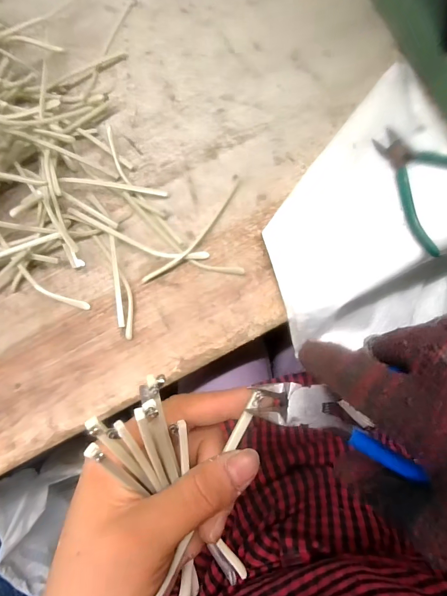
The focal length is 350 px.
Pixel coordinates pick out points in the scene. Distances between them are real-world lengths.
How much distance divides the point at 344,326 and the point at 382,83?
25.0cm

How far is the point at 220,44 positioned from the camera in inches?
15.54

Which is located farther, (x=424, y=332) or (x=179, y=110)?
(x=179, y=110)

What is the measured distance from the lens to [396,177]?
33.2 centimetres

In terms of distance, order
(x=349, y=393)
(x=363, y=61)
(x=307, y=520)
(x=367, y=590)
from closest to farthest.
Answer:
(x=349, y=393)
(x=367, y=590)
(x=307, y=520)
(x=363, y=61)

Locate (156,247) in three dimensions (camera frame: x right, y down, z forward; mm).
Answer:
(-65, -48, 356)

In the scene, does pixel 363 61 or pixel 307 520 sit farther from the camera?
pixel 363 61

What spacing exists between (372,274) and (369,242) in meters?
0.031

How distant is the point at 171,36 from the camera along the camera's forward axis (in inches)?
15.89

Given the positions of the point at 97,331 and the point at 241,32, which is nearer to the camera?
the point at 97,331

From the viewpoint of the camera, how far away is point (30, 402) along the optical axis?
33.3 cm

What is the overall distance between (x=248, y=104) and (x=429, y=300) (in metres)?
0.360

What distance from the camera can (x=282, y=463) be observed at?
0.369 m

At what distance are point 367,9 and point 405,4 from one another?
44 mm

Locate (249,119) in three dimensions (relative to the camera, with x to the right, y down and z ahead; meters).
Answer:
(0.028, -0.180, 0.375)

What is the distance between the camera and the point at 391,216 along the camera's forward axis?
334mm

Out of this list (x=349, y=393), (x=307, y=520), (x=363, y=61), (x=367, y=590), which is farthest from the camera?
(x=363, y=61)

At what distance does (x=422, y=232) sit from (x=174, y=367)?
0.262 meters

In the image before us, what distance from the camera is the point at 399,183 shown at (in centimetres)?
33.1

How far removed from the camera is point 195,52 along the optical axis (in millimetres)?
398

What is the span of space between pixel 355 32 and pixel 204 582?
590 millimetres

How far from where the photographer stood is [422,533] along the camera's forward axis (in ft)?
0.488

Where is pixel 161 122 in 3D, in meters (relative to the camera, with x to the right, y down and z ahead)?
(-0.062, -0.177, 0.383)
